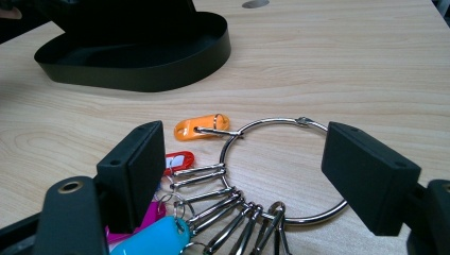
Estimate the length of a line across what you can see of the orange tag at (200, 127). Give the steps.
True size ≈ 4.6 cm
Edge pixels: (175, 131), (228, 123)
Size in the image = √((228 - 175)² + (131 - 123)²) = 54 px
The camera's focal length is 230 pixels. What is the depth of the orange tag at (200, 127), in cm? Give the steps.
Depth = focal length · true size / size in the image = 230 · 4.6 / 54 = 19.6 cm
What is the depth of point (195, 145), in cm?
18.5
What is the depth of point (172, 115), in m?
0.22
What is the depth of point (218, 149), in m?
0.18
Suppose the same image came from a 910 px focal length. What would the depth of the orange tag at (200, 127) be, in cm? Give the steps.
Depth = focal length · true size / size in the image = 910 · 4.6 / 54 = 77.5 cm
